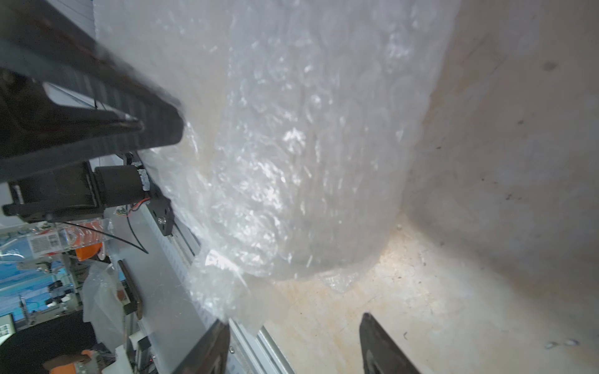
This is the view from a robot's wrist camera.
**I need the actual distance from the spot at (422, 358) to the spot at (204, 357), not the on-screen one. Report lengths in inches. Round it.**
6 in

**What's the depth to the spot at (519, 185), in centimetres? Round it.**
10 cm

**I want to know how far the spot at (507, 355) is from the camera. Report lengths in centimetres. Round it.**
11 cm

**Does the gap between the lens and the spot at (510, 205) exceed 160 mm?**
Nope

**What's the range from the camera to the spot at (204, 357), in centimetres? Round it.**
7 cm

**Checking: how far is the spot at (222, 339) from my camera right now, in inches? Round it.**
3 in

